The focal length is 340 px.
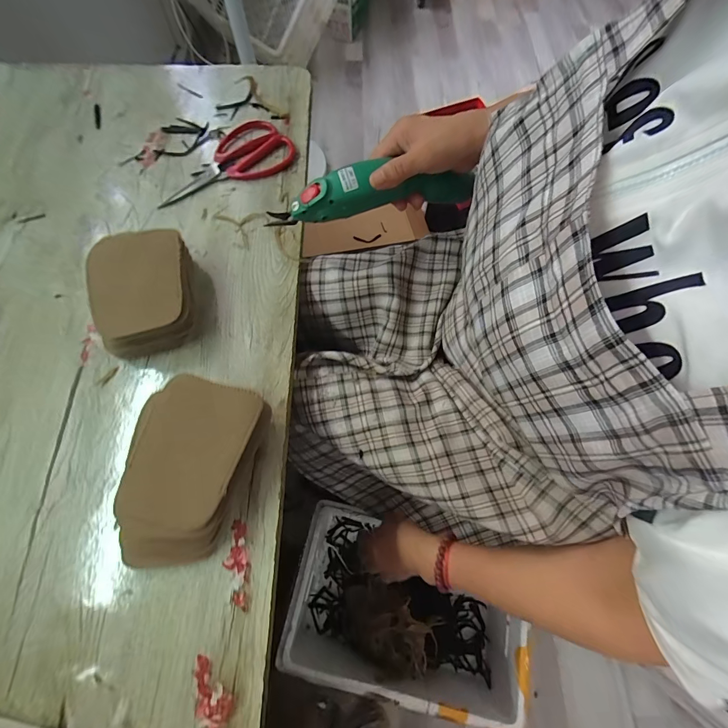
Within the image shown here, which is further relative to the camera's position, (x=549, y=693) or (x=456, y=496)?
(x=549, y=693)

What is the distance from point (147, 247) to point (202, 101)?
0.33 metres

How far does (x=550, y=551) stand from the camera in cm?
31.7

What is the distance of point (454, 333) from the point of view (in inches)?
14.94

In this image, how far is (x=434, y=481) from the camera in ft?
1.09

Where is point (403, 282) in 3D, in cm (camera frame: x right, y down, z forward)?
(4.8, -9.8, 41.4)

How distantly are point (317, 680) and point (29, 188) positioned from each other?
0.83m

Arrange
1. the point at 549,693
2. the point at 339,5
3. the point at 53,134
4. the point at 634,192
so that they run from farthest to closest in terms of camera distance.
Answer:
1. the point at 339,5
2. the point at 549,693
3. the point at 53,134
4. the point at 634,192

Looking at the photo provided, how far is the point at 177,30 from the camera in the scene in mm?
1290

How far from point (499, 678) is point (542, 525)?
1.725ft

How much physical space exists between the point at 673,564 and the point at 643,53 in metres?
0.25

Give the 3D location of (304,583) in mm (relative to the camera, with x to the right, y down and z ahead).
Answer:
(-103, 379, 593)

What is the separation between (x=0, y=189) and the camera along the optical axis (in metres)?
0.45

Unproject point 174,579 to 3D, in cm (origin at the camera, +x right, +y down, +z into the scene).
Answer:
(-15.7, 17.9, 28.4)

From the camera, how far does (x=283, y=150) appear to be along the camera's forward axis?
0.47 meters

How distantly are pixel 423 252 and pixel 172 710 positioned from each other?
0.48 metres

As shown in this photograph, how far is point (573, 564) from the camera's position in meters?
0.29

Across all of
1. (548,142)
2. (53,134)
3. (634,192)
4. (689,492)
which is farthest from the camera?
(53,134)

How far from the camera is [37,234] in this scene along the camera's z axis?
0.43 meters

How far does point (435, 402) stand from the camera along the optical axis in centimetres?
36.7

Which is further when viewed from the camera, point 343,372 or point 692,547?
point 343,372

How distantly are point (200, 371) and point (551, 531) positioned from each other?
366 mm

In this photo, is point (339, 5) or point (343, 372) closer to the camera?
point (343, 372)
